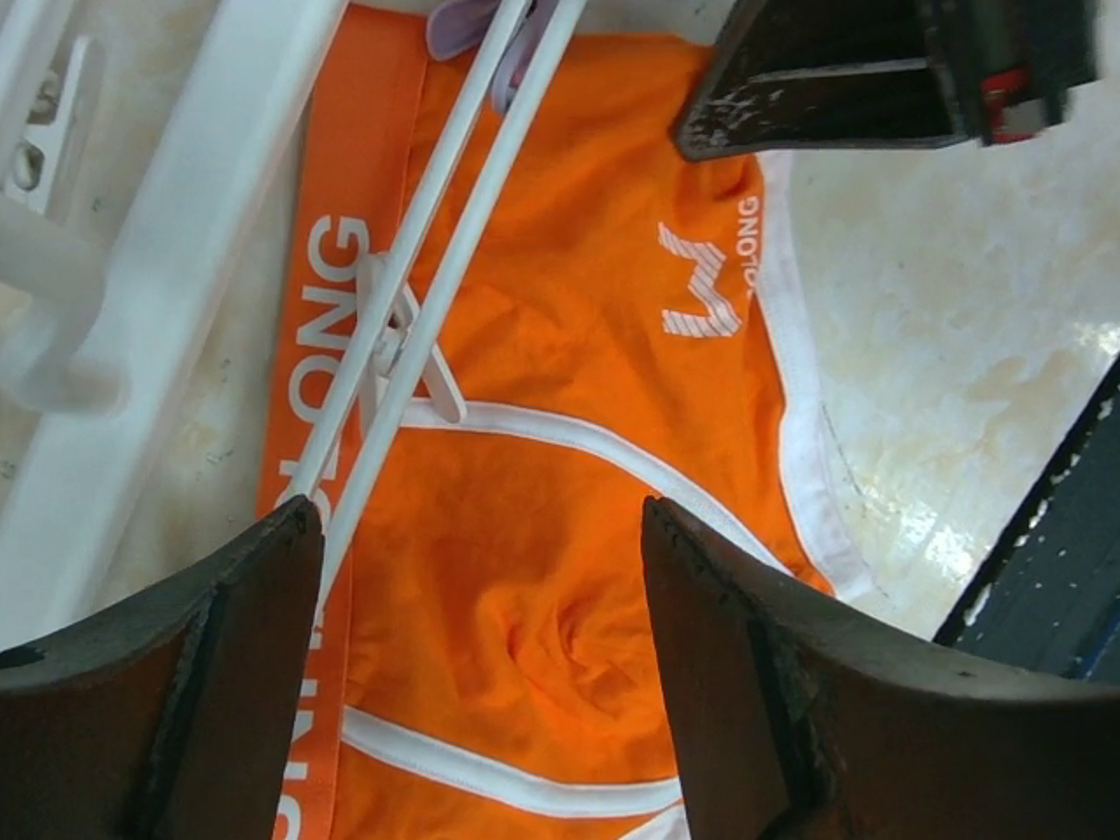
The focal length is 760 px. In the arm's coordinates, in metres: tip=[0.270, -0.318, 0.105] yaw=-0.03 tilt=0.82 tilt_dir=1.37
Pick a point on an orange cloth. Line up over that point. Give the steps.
Orange cloth: at (482, 657)
Where the gripper would land: (432, 464)
Offset right in the image ~ 0.013 m
Offset up in the image ~ -0.057 m
Image right, in the arm's axes = (cos(yaw), sin(yaw)) = (cos(-0.03), sin(-0.03)) = (1.000, -0.030)
Image up, in the arm's axes = (-sin(yaw), cos(yaw)) = (0.030, 1.000)
Move = offset right * image right + offset up * image up = 0.013 * (1.000, -0.030) + (-0.057) * (0.030, 1.000) = (0.011, -0.057) m
New position = tip + move = (0.270, -0.318) + (0.011, -0.057) = (0.281, -0.375) m
Length of the move = sqrt(0.011**2 + (-0.057)**2) = 0.058 m
Lined up before the move (within 0.02 m)? 0.058 >= 0.02, so no
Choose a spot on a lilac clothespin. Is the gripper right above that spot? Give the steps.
Lilac clothespin: at (450, 44)
Where the gripper would land: (432, 464)
Offset right in the image ~ 0.003 m
Offset up in the image ~ 0.119 m
Image right, in the arm's axes = (cos(yaw), sin(yaw)) = (cos(-0.03), sin(-0.03)) = (1.000, -0.030)
Image up, in the arm's axes = (-sin(yaw), cos(yaw)) = (0.030, 1.000)
Move = offset right * image right + offset up * image up = 0.003 * (1.000, -0.030) + 0.119 * (0.030, 1.000) = (0.007, 0.119) m
New position = tip + move = (0.270, -0.318) + (0.007, 0.119) = (0.277, -0.199) m
Length of the move = sqrt(0.007**2 + 0.119**2) = 0.119 m
Lined up (within 0.02 m)? 0.119 >= 0.02, so no
